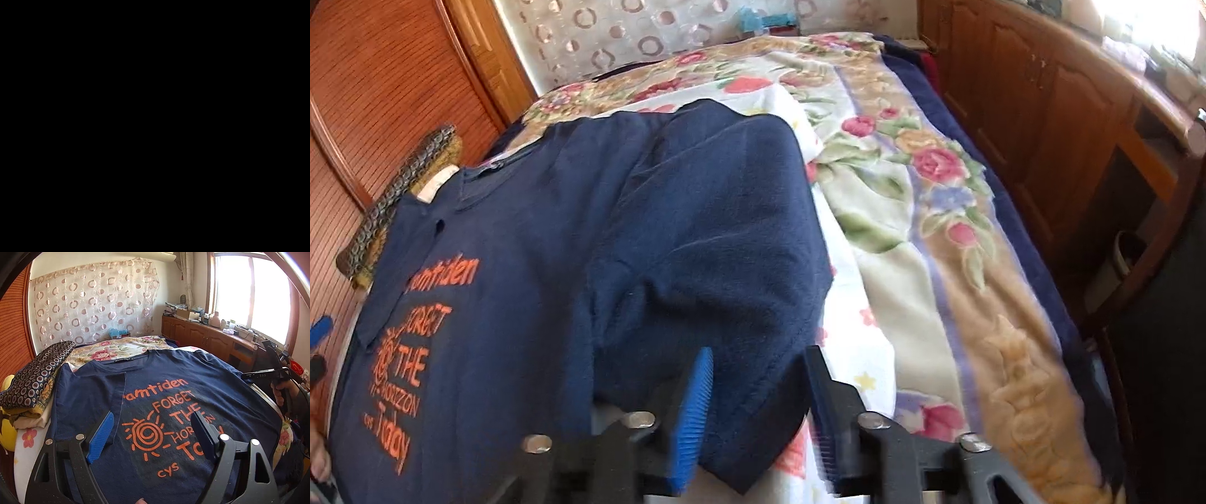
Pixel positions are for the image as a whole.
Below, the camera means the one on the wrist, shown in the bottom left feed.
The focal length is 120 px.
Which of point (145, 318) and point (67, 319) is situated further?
point (145, 318)

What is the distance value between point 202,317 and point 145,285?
110.7cm

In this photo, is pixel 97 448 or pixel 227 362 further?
pixel 227 362

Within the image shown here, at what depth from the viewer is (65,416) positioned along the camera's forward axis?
174mm

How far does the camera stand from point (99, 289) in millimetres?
1307

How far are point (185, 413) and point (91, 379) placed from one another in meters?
0.234

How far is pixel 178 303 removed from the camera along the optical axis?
1.939m

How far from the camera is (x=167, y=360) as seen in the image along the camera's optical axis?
1.235 feet

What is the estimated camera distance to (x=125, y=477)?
11.5 cm

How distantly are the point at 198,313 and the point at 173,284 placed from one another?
0.915 meters

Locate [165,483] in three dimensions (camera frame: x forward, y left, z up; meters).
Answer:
(0.111, -0.017, -0.128)

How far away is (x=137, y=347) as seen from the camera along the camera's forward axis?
1.170 m

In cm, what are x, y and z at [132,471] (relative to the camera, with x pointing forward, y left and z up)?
(12.4, 2.6, -11.6)

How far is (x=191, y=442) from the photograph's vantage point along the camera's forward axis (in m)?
0.163

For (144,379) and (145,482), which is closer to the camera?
(145,482)

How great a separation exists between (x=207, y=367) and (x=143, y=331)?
1.942 m

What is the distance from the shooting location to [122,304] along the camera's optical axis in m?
1.632
